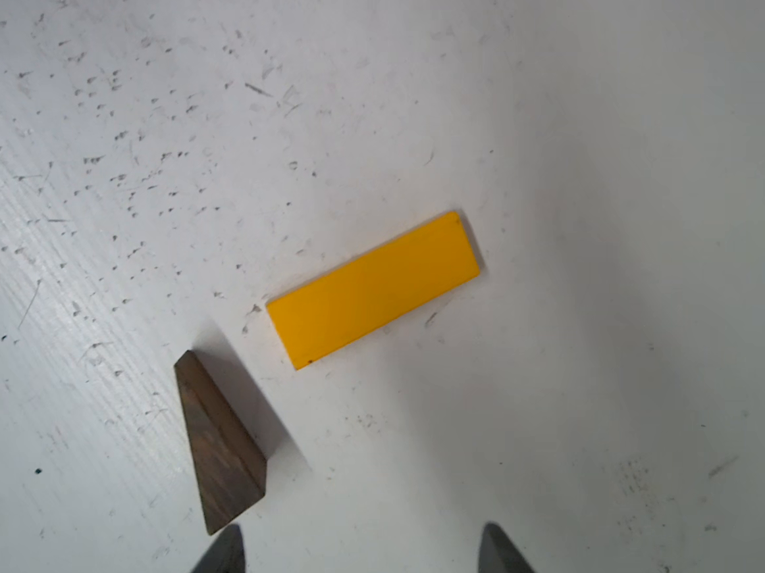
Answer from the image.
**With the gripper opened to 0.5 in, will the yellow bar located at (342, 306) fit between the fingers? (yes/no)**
No.

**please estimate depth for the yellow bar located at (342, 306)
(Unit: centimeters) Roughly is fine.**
~19 cm.

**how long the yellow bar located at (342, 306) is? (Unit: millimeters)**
~89 mm.

